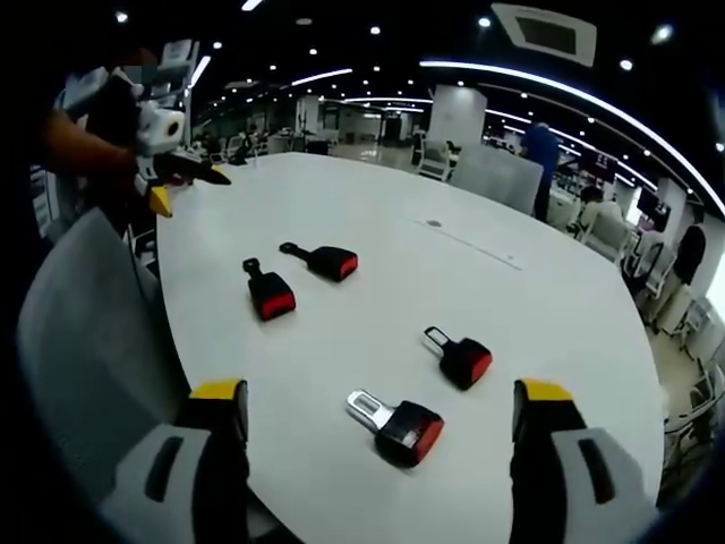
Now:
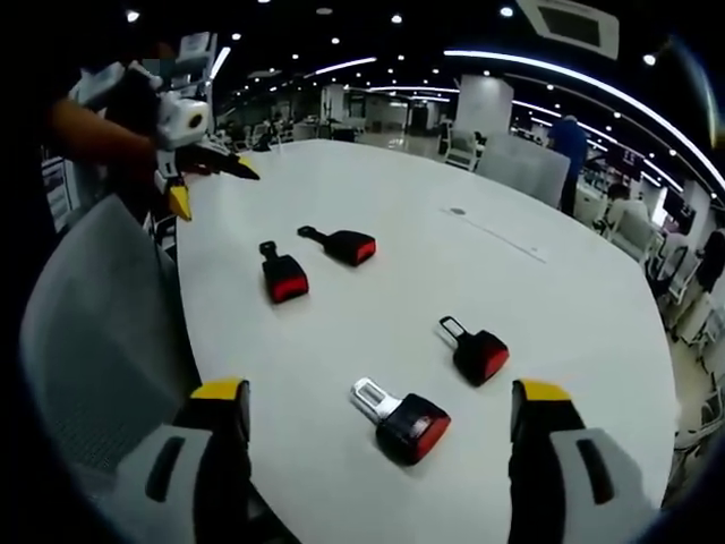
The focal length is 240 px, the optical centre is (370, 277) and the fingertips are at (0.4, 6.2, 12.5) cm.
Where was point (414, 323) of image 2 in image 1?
[398, 335]
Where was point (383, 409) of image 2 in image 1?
[379, 418]
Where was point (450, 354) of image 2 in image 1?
[436, 362]
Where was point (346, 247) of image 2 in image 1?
[328, 263]
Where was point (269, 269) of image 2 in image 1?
[254, 286]
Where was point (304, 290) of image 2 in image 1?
[291, 307]
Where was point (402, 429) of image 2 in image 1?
[400, 434]
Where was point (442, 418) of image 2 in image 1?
[436, 422]
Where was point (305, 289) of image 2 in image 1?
[292, 306]
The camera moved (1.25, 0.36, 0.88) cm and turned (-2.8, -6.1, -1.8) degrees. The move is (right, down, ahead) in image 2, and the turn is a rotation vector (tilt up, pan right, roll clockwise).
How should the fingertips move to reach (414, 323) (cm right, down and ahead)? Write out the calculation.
In image 1: (398, 335)
Lens distortion: small
Without the rotation = (398, 335) rotated by (2.8, 6.1, 1.8) degrees = (422, 325)
Shift in x = 422 - 414 = 8 px, too small to triangulate
Estimated depth: about 27.1 cm
Right of the camera = (x - centre x) * depth / focal length = (414 - 370) * 27.1 / 240 = 5.0 cm
Down from the camera = (y - centre y) * depth / focal length = (323 - 277) * 27.1 / 240 = 5.2 cm
From the fingertips = (right, down, depth) - fingertips = (5.0, 5.2, 27.1) - (0.4, 6.2, 12.5) = (4.6, -1.0, 14.6) cm
Would the fingertips close on that exact spot? no
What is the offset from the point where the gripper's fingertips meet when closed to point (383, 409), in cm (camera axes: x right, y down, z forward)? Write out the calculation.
In image 1: (379, 418)
Lens distortion: too large to triangulate
Estimated depth: about 18.8 cm
Right of the camera: about 1.1 cm
Down from the camera: about 11.6 cm
From the fingertips = (right, down, depth) - fingertips = (1.1, 11.6, 18.8) - (0.4, 6.2, 12.5) = (0.7, 5.4, 6.3) cm
Would the fingertips close on that exact spot? no
